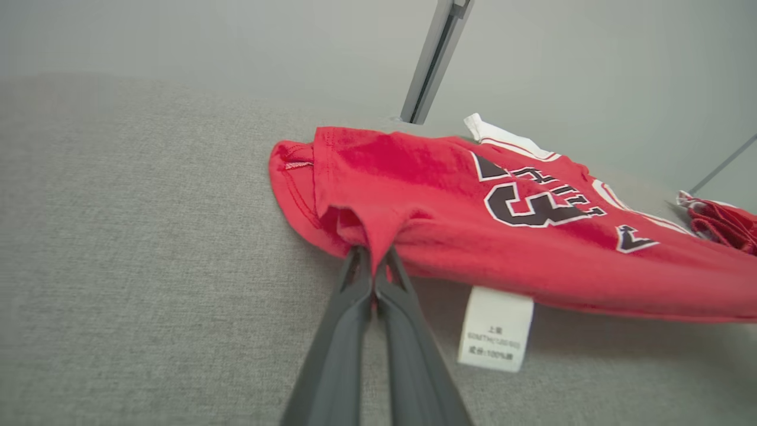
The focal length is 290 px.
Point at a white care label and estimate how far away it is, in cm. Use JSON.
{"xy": [496, 328], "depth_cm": 11.8}
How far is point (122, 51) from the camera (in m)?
0.548
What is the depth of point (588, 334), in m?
0.206
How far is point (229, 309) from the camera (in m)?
0.153
